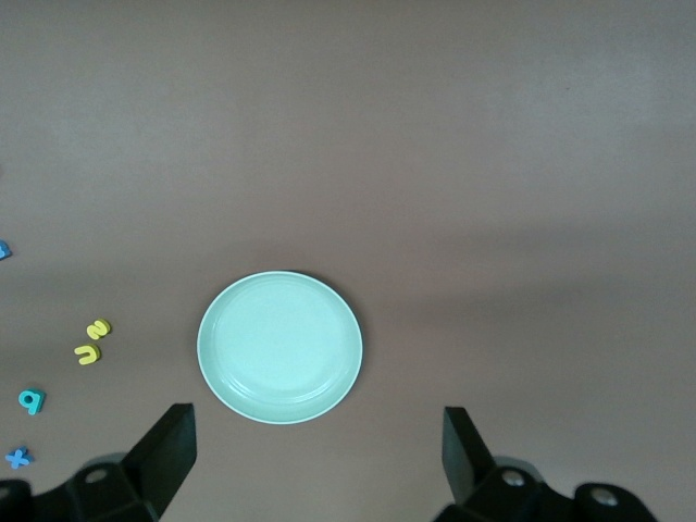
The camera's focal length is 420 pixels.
### Would the blue plate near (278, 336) remain out ahead of the end effector after it moves 60 cm forward? Yes or no?
No.

### Could you work out how far sideways the hand must move to line up with the blue plate? No need to be exact.
Left 8 cm.

